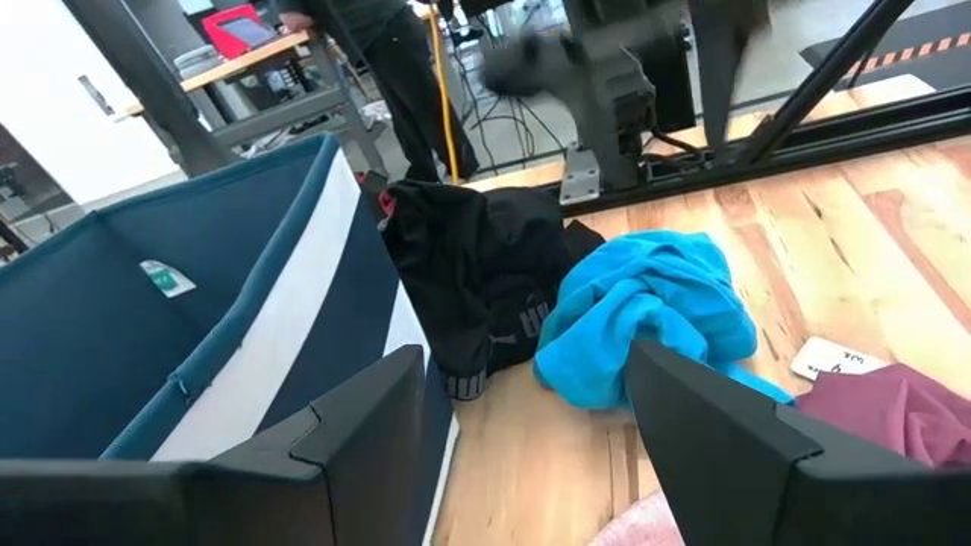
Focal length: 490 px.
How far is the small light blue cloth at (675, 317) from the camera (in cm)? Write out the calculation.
Real size: about 14.7 cm
Endpoints: (545, 322), (748, 315)
Size in the image = sqrt((748 - 545)^2 + (322 - 315)^2) = 203 px
Depth = focal length * real size / size in the image = 490 * 14.7 / 203 = 35.5 cm
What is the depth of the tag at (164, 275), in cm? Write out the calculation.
Real size: about 3.3 cm
Endpoints: (150, 261), (182, 293)
Size in the image = sqrt((182 - 150)^2 + (293 - 261)^2) = 45 px
Depth = focal length * real size / size in the image = 490 * 3.3 / 45 = 35.9 cm
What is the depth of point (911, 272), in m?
0.39
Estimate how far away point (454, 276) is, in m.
0.41
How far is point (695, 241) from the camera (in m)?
0.39
